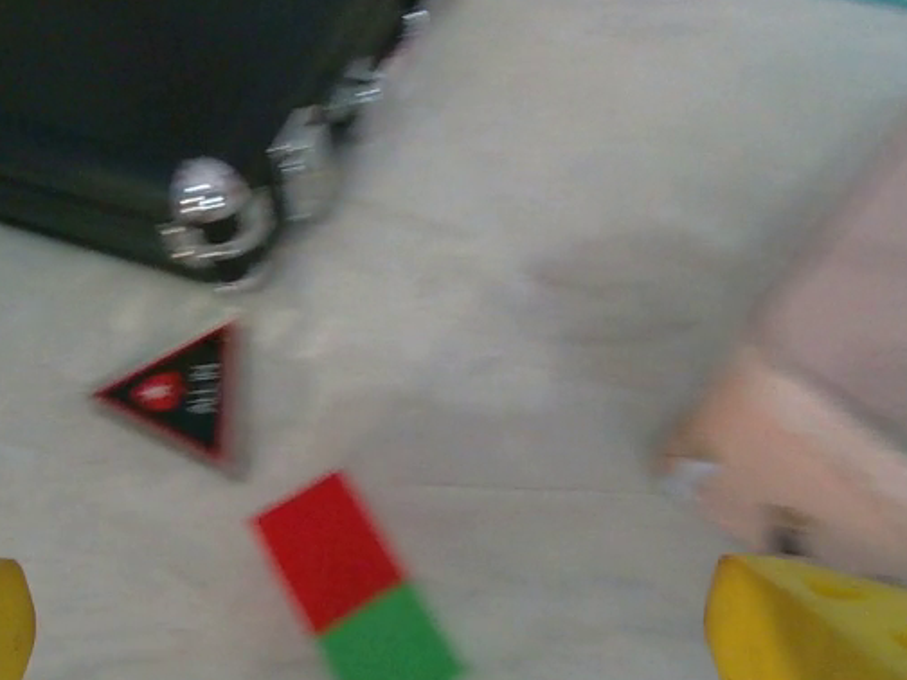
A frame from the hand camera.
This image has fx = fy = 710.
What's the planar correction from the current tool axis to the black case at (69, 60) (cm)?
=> 11.0 left; 4.9 up
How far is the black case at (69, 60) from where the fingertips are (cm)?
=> 24.4
